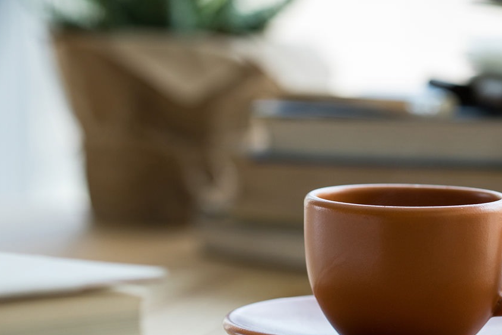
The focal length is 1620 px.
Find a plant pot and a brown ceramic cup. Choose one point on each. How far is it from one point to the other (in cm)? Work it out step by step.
Plant pot: pixel (157, 118), depth: about 112.9 cm
Brown ceramic cup: pixel (416, 260), depth: about 59.0 cm
Offset across the image: about 20.1 cm
Depth offset = 112.9 - 59.0 = 53.9 cm
Total distance = sqrt(offset across the image^2 + depth offset^2) = sqrt(20.1^2 + 53.9^2) = 57.5 cm
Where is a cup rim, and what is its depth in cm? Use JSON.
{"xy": [483, 205], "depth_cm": 60.0}
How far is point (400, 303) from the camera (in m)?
0.593
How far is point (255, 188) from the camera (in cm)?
98.8
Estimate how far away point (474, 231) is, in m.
0.596
